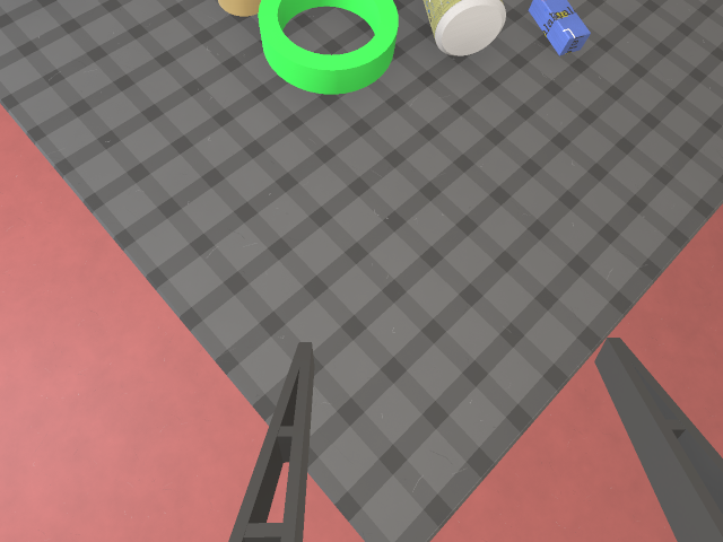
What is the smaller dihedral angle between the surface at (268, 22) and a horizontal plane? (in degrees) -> 0°
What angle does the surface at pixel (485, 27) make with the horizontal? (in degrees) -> 90°
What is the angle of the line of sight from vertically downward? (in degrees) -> 21°
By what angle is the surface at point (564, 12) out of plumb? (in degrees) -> 90°
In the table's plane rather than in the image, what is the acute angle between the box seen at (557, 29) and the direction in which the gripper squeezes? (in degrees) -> 69°
